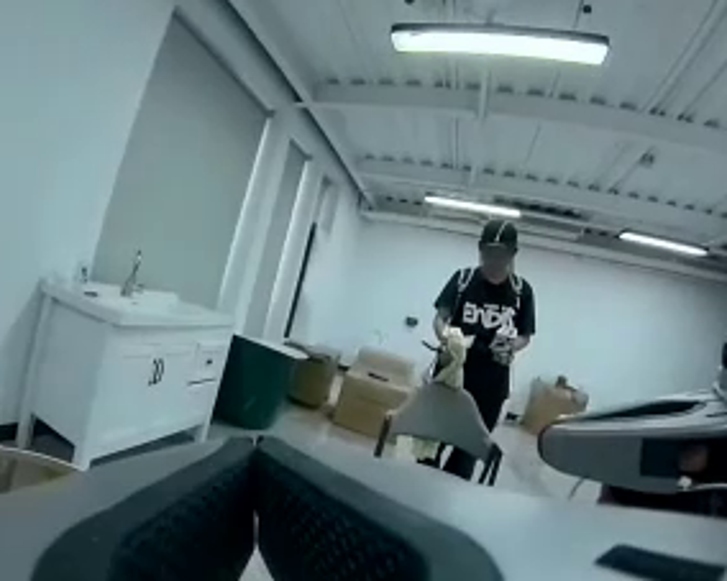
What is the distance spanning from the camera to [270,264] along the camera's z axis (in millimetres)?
3895

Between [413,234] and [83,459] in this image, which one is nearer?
[83,459]

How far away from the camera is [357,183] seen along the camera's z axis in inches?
200.65

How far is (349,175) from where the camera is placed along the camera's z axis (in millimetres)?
5059

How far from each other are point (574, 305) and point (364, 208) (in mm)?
3219

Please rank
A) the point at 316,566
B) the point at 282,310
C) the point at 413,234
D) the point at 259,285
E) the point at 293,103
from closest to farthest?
the point at 316,566, the point at 293,103, the point at 259,285, the point at 282,310, the point at 413,234

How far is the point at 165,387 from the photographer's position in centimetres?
166.4

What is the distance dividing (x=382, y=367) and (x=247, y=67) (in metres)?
2.904

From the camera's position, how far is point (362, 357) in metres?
3.894

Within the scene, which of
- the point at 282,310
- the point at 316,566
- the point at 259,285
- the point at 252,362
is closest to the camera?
the point at 316,566

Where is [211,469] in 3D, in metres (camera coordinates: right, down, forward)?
(-0.037, 0.048, 0.093)

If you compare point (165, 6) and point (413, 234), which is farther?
point (413, 234)

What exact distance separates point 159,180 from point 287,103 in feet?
5.328

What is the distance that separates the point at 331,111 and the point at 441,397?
2.939 meters

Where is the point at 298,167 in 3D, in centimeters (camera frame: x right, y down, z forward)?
(-66.7, -132.5, 401.9)

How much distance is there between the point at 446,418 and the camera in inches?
73.35

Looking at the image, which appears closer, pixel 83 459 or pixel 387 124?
pixel 83 459

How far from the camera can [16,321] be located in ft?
3.989

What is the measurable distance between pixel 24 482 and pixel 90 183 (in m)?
1.337

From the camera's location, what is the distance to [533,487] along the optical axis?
10.279 ft

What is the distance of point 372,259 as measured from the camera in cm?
550.8

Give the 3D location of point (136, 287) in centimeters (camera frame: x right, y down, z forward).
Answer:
(-123.7, 0.8, 190.1)

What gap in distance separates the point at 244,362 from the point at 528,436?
3.925m
